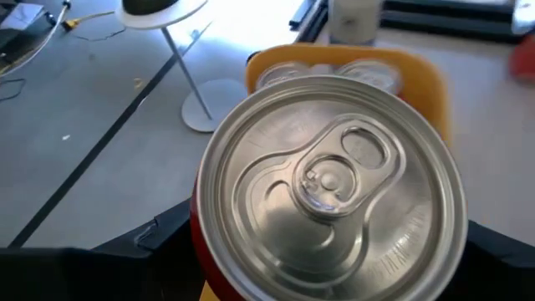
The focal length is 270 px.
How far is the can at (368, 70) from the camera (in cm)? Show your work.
True span ≈ 4.9 cm
Edge pixels: (347, 63), (401, 82)
Span in pixels = √((401 - 347)² + (82 - 63)²) = 57 px
Depth = focal length · true span / span in pixels = 270 · 4.9 / 57 = 23.2 cm
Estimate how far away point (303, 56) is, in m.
0.283
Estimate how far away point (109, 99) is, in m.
1.777
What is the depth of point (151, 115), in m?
1.634
